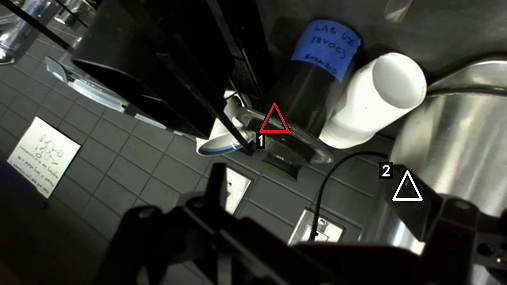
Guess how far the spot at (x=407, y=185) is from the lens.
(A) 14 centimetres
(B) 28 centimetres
A
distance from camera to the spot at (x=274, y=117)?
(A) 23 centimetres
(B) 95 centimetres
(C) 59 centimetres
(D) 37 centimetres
A
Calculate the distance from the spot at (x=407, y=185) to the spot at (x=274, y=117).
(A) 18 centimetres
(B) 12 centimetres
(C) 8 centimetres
B
